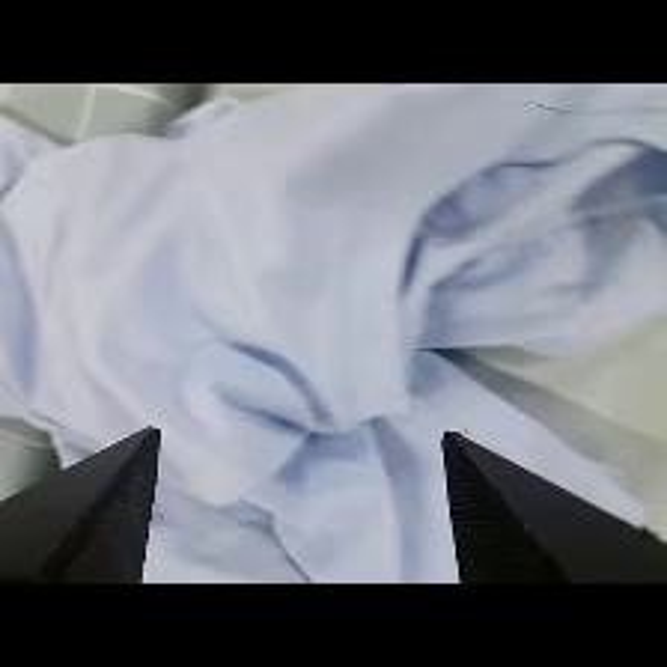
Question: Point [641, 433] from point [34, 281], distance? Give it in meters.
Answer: Around 0.289 meters.

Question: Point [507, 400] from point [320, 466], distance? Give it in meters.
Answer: Around 0.089 meters.

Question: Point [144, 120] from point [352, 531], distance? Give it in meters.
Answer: Around 0.224 meters.

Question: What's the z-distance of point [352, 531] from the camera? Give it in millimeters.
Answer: Around 315 millimeters.

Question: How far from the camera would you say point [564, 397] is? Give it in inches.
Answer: Around 12.5 inches.

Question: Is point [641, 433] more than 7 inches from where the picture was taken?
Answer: Yes.

